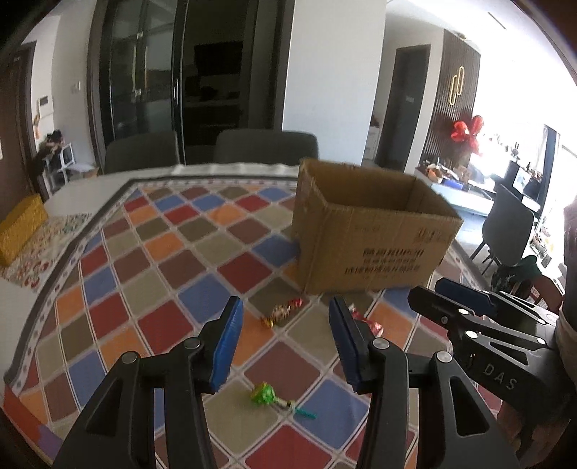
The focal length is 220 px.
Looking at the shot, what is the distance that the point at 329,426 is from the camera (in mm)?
180

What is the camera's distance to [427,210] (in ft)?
1.113

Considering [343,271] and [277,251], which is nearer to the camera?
[343,271]

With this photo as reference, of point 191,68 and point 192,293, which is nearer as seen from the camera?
point 192,293

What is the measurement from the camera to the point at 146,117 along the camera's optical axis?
123.1 centimetres

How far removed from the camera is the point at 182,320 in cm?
26.8

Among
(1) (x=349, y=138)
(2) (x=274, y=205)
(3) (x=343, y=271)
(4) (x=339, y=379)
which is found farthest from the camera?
(1) (x=349, y=138)

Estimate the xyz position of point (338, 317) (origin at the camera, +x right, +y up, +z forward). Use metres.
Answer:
(0.025, -0.034, 0.097)

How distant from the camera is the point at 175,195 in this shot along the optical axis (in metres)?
0.525

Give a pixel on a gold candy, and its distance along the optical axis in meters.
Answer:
(283, 312), 0.278 meters

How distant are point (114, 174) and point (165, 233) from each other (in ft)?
1.834

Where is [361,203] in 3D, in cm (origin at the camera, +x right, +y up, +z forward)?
(14.0, 7.8, 38.7)

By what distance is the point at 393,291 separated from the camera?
1.113ft

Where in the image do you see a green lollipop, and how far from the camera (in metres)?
(267, 395), 0.190 metres

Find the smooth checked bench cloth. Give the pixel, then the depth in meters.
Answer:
(162, 260), 0.347 meters

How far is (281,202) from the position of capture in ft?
1.723

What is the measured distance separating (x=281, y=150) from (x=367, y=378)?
30.30 inches

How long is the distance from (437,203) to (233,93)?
3.392 meters

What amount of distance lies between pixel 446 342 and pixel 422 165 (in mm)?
2579

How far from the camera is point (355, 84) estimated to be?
1115 mm
